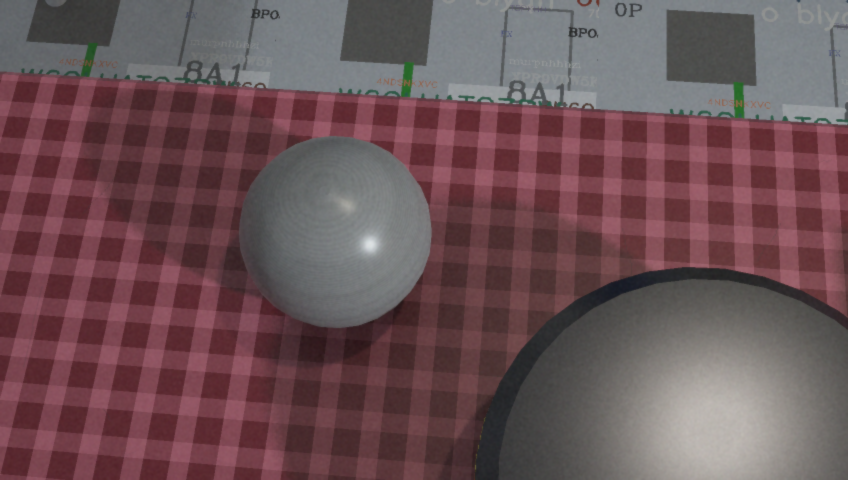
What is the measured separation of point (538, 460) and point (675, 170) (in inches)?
3.53

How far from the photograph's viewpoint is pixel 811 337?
190mm

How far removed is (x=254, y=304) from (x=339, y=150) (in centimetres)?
4.7

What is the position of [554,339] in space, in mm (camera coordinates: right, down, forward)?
(24, 18, 191)

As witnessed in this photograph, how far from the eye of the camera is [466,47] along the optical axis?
1243 mm

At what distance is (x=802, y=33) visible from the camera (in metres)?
1.236

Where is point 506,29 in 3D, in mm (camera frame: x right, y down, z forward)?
(99, -253, 1251)

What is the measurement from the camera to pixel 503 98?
1.215 m

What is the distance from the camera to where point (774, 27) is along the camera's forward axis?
1240mm

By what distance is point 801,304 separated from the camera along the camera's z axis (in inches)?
7.57

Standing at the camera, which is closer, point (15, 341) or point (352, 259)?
point (352, 259)

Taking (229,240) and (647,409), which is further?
(229,240)

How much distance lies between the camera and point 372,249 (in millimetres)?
200

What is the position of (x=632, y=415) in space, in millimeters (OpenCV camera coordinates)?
(37, 31, 185)

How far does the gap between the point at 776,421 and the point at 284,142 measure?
128 millimetres

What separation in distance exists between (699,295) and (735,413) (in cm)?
2.3

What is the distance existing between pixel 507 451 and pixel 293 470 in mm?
56

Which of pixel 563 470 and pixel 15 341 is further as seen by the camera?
pixel 15 341

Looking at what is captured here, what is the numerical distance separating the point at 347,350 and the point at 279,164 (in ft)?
0.152

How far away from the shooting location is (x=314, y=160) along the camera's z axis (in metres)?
0.203

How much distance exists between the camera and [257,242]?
0.204m
